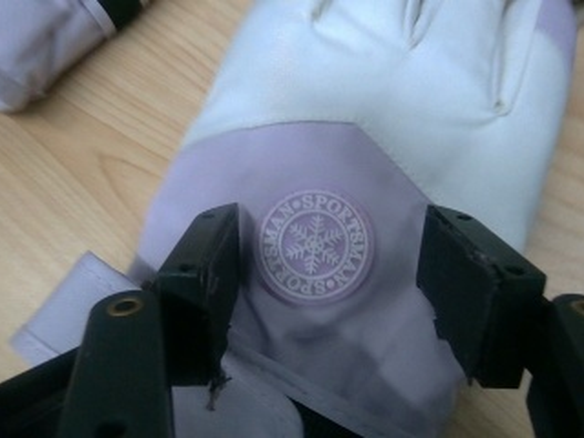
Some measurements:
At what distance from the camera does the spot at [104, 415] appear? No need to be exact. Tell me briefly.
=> From the viewpoint of this photo, the spot at [104, 415] is 45mm away.
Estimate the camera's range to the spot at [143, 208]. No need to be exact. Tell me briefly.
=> The spot at [143, 208] sits 142mm from the camera.
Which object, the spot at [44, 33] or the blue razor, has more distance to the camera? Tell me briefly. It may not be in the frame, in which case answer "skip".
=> skip
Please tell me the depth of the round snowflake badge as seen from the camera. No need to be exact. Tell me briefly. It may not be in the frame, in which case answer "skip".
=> The depth of the round snowflake badge is 100mm.
